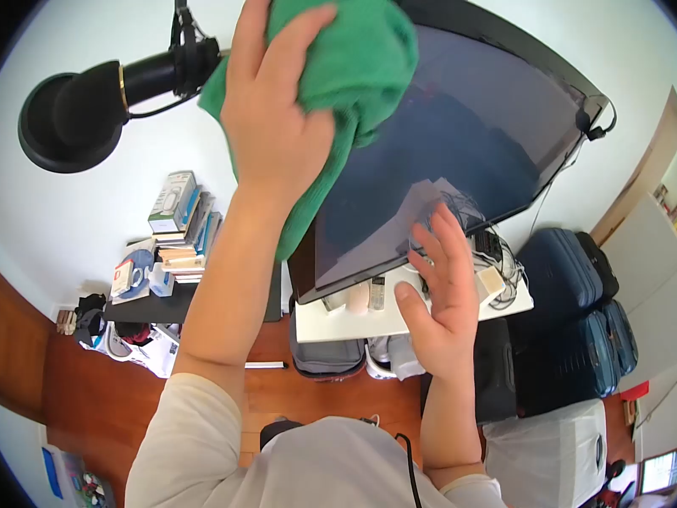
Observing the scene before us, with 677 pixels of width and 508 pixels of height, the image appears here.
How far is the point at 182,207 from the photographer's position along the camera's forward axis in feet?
2.256

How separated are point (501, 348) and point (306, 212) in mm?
985

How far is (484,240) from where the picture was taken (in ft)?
2.903

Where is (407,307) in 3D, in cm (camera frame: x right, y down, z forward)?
(5.8, 4.4, 20.9)

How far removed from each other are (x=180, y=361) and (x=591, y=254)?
2.019 m

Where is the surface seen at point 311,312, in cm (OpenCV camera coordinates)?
(-7.9, 16.6, 72.8)

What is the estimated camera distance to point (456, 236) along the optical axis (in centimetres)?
20.9

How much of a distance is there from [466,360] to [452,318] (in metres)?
0.051

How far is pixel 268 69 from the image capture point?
0.111m

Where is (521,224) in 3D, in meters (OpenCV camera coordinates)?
(0.852, -0.145, 0.992)

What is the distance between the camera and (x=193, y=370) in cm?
23.9

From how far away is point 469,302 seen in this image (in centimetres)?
19.5

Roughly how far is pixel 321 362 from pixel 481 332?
25.70 inches

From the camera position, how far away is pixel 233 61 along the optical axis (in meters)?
0.122

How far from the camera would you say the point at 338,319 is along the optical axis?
28.36 inches

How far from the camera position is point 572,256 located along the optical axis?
0.915 metres
